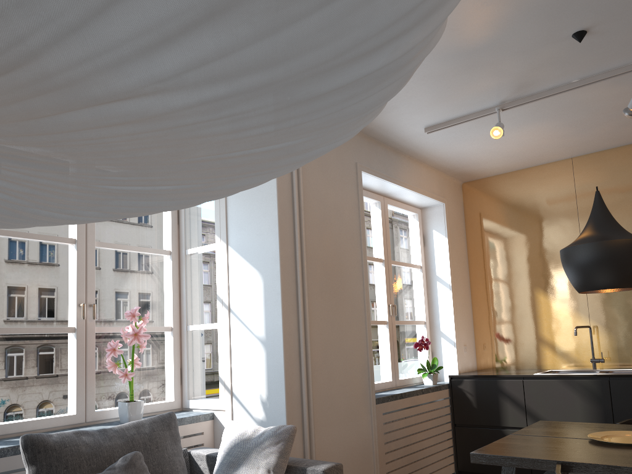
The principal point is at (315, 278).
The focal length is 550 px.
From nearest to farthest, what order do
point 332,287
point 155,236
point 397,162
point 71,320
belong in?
point 332,287 → point 397,162 → point 71,320 → point 155,236

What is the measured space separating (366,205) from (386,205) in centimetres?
4879

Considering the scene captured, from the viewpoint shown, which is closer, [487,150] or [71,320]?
[487,150]

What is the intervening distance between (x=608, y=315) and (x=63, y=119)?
5021mm

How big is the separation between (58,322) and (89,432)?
1979 inches

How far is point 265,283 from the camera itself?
333 centimetres

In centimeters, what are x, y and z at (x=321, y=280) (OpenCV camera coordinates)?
(3, 2, 357)

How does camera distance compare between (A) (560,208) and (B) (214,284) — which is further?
(B) (214,284)

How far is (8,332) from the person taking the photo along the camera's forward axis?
2932mm

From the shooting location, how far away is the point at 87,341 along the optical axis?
3256 mm

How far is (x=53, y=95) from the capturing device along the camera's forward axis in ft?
1.62

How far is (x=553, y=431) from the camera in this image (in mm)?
2988

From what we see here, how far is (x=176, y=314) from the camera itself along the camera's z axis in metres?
3.79

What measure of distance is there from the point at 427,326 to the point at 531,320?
964mm

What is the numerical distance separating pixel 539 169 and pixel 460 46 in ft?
8.34

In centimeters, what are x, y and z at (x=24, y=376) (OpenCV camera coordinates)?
(-2463, 830, 4619)

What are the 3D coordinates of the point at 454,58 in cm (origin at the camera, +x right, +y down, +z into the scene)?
(79, -125, 310)

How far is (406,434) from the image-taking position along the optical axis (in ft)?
13.7

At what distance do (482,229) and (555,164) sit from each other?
884 mm

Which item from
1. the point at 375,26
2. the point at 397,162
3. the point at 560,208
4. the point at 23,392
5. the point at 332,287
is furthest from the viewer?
the point at 23,392

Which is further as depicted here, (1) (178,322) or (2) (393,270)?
(2) (393,270)

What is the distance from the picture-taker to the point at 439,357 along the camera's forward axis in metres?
5.14

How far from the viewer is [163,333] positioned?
50.8m
